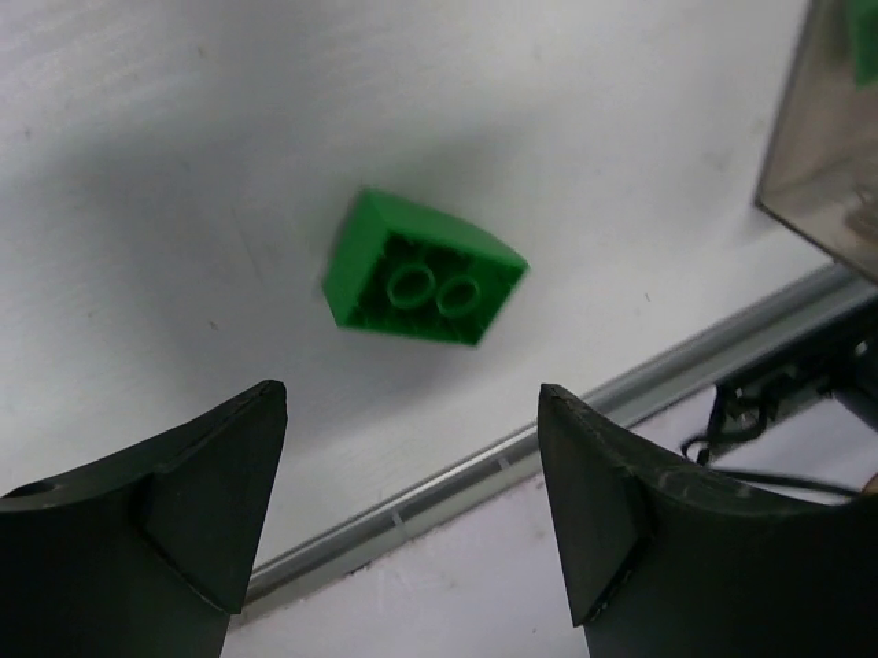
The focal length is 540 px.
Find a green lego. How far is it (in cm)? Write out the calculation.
Location: (416, 273)
Endpoints: (337, 250), (499, 307)
Size in pixels = √((499 - 337)² + (307 - 250)²) = 172 px
True size ≈ 4.9 cm
Depth = focal length · true size / size in pixels = 540 · 4.9 / 172 = 15.4 cm
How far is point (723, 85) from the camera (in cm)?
16.5
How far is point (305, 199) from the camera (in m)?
0.14
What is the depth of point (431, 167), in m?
0.15
